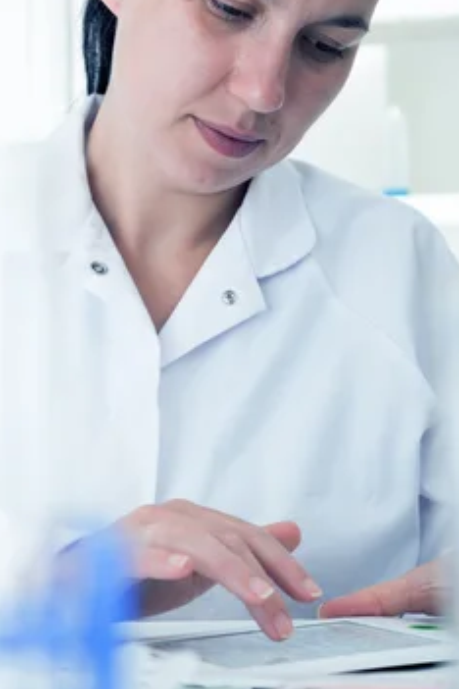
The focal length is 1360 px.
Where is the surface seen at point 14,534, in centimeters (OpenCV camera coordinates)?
(-4, 4, 28)

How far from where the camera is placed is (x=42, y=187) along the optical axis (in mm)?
319

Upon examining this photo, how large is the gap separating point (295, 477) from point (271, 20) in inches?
14.8

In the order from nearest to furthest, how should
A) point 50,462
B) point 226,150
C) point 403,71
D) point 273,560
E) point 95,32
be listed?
point 50,462 → point 273,560 → point 226,150 → point 95,32 → point 403,71

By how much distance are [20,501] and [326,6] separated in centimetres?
75

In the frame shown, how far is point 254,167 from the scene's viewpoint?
3.50ft

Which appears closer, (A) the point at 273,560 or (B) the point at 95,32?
(A) the point at 273,560

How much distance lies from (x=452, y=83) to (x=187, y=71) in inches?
58.6

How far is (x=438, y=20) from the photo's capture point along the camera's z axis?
232 centimetres

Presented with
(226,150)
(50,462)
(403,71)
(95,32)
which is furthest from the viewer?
(403,71)

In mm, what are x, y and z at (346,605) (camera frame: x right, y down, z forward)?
(74, 166, 875)

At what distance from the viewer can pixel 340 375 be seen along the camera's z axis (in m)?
1.16

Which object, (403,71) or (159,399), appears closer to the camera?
(159,399)

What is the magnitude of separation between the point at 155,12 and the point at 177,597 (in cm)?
48

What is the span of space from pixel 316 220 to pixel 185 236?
0.43 feet

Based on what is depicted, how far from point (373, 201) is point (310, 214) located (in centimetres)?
6

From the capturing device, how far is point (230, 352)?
3.72 ft

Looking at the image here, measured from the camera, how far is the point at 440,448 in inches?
45.6

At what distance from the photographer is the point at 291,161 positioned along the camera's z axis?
1.30 meters

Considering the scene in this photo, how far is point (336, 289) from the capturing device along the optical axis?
3.91 feet

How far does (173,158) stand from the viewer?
1.05 metres

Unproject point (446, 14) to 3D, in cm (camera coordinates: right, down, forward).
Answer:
(37, -56, 229)
